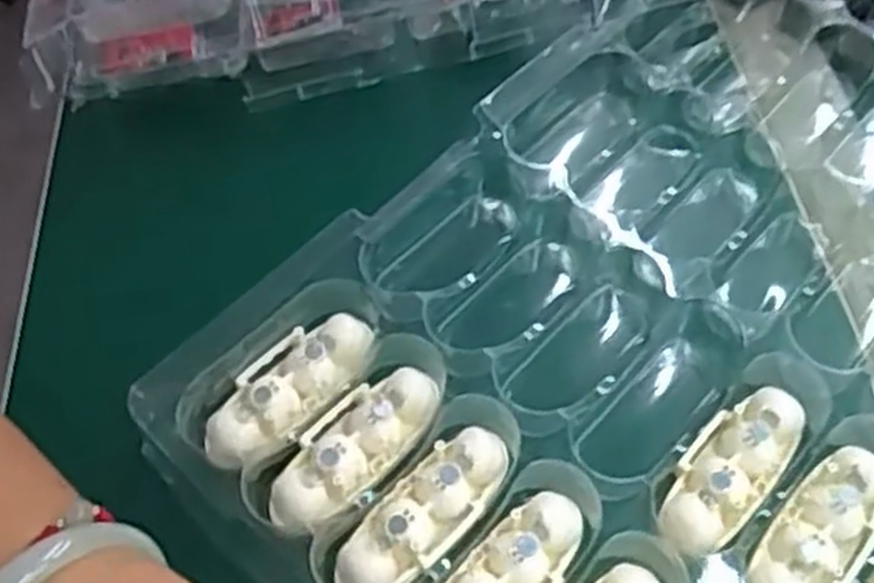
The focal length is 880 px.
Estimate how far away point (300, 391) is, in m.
0.283
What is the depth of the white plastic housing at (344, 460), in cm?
27.8
